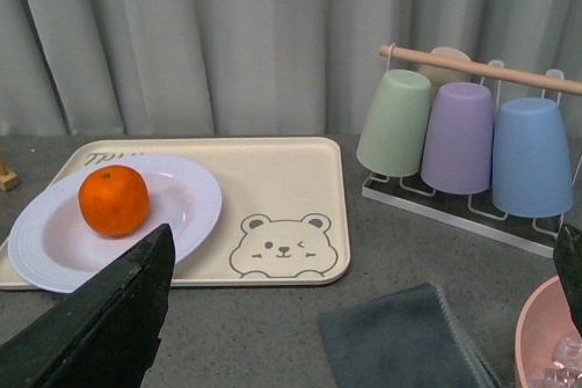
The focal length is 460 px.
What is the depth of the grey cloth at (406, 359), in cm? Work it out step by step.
Actual size ≈ 12.2 cm
Opposite edges: (337, 380), (471, 340)
Size in the image = √((471 - 337)² + (380 - 340)²) = 140 px
Distance from the camera = focal length · actual size / size in the image = 460 · 12.2 / 140 = 40.1 cm
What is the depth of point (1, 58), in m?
0.653
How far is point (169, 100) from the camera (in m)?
0.688
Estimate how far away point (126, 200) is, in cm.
49.1
